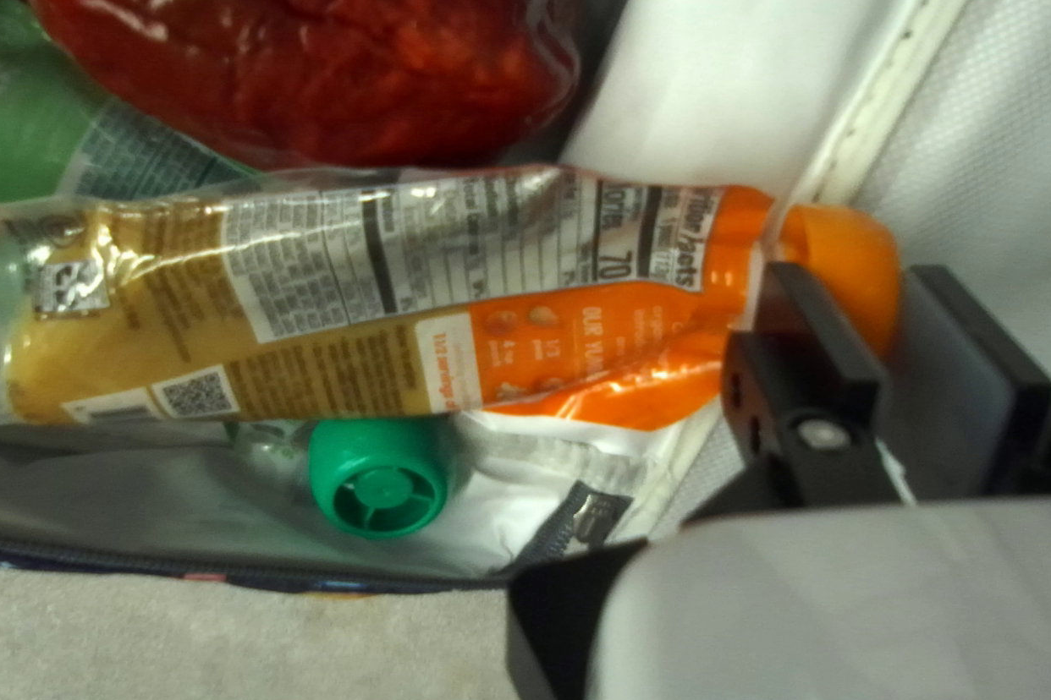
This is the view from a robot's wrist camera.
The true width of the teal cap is 29 mm.
